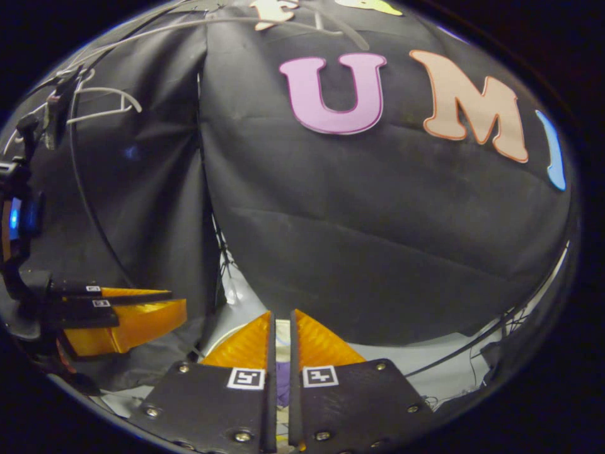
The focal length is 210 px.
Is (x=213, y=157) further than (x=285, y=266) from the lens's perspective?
No

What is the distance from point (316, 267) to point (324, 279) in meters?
0.064

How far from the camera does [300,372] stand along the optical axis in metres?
0.064

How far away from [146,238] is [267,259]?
480 mm

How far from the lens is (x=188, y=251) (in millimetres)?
718

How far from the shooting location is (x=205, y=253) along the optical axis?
31.77 inches

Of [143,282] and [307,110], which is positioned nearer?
[307,110]

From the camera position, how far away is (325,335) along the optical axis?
0.103 metres

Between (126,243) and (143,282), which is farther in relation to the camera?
(143,282)

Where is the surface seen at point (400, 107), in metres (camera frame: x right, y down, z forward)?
(0.249, -0.328, 0.366)

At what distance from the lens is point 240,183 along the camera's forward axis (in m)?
0.662

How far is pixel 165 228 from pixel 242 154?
0.402m

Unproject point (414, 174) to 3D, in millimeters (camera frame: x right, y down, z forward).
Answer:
(291, -152, 442)

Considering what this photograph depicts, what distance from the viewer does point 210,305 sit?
91.9 centimetres

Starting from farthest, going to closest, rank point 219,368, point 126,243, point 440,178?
point 126,243
point 440,178
point 219,368

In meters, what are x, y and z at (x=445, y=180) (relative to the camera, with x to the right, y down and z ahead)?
(0.373, -0.137, 0.409)

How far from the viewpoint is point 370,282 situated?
25.87 inches

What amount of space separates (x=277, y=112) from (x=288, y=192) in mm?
285

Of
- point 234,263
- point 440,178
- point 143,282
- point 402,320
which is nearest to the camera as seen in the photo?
point 440,178

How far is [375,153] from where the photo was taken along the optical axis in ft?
1.515

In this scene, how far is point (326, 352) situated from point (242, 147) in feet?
2.152

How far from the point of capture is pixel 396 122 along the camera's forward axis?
0.393 m

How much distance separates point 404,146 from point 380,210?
0.211 metres
